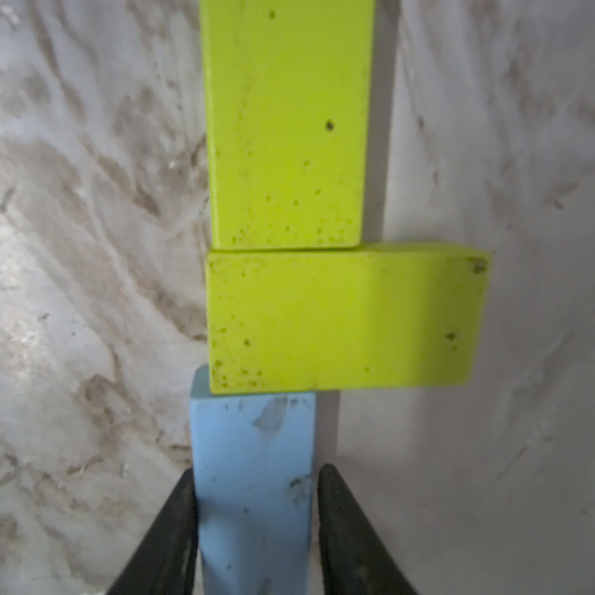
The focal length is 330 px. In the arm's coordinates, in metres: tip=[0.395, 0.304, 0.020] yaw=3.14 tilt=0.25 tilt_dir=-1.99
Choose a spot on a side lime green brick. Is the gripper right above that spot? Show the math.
Side lime green brick: pixel (286, 52)
Going straight down, the gripper lands at: (264, 485)
Offset right in the image ≈ 0.002 m
Offset up in the image ≈ 0.096 m
Image right, in the arm's axes = (cos(yaw), sin(yaw)) = (cos(3.14), sin(3.14)) = (-1.000, 0.002)
Image up, in the arm's axes = (-sin(yaw), cos(yaw)) = (-0.002, -1.000)
Move = offset right · image right + offset up · image up = 0.002 · (-1.000, 0.002) + 0.096 · (-0.002, -1.000) = (-0.002, -0.096) m
New position = tip + move = (0.395, 0.304) + (-0.002, -0.096) = (0.393, 0.208) m
Distance to move = √((-0.002)² + (-0.096)²) = 0.096 m
Lined up (within 0.02 m)? 0.096 ≥ 0.02, so no
